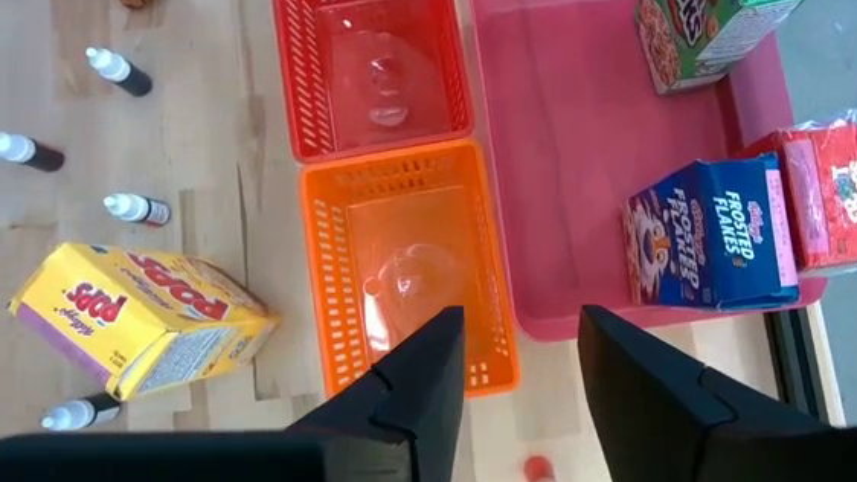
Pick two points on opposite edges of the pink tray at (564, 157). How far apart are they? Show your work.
True size ≈ 19.4 cm
Opposite edges: (494, 161), (790, 119)
Apparent size = √((790 - 494)² + (161 - 119)²) = 299 px
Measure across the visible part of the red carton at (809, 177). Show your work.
True size ≈ 6.9 cm
Opposite edges: (796, 127), (835, 269)
Apparent size = √((835 - 796)² + (269 - 127)²) = 147 px
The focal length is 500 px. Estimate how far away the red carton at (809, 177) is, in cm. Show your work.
Distance = focal length × true size / apparent size = 500 × 6.9 / 147 = 23.5 cm
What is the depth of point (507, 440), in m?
0.338
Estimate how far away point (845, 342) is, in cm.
113.0
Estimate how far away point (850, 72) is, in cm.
121.3
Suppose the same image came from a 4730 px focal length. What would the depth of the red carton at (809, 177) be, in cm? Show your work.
Distance = focal length × true size / apparent size = 4730 × 6.9 / 147 = 222.0 cm
